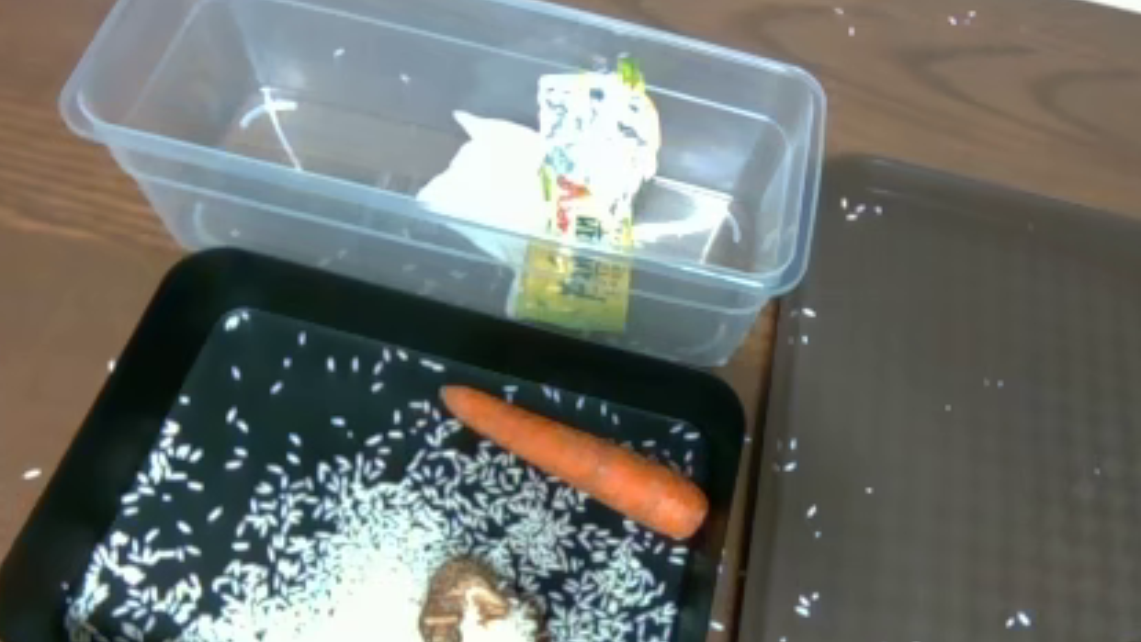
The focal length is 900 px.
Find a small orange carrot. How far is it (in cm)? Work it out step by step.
Location: (646, 489)
Edges: (442, 389), (703, 520)
Apparent size = √((703 - 442)² + (520 - 389)²) = 292 px
True size ≈ 13.7 cm
Depth = focal length · true size / apparent size = 900 · 13.7 / 292 = 42.2 cm
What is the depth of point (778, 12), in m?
0.591
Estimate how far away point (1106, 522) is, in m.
0.459
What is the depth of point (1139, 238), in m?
0.546
